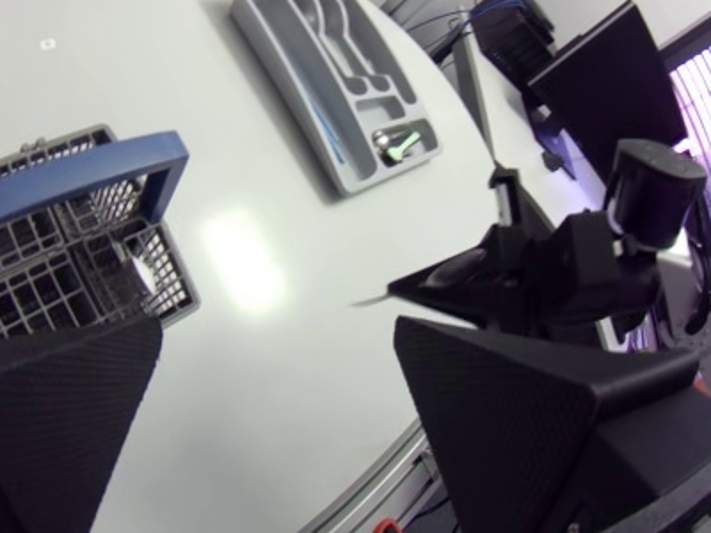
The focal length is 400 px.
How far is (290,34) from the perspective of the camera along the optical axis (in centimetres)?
53.2

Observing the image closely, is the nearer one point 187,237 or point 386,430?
point 187,237

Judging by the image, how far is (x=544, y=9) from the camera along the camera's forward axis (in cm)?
160.3

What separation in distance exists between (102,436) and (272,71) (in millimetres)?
528

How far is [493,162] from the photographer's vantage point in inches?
36.22

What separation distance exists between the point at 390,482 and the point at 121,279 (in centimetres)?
36.0

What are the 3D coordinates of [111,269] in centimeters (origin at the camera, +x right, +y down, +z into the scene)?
(-15.0, 0.5, 21.6)

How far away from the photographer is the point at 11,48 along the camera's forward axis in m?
0.273

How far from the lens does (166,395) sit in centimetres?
32.1

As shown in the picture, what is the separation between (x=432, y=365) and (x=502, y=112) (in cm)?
116.1

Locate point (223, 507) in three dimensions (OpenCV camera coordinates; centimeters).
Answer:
(-11.3, 23.5, 32.3)

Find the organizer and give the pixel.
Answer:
(331, 50)

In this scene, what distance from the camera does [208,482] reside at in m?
0.322

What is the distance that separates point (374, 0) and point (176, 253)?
1.234 meters

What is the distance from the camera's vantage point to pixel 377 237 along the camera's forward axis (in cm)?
55.4

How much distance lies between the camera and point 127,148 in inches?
5.84

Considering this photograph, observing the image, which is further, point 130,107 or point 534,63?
point 534,63
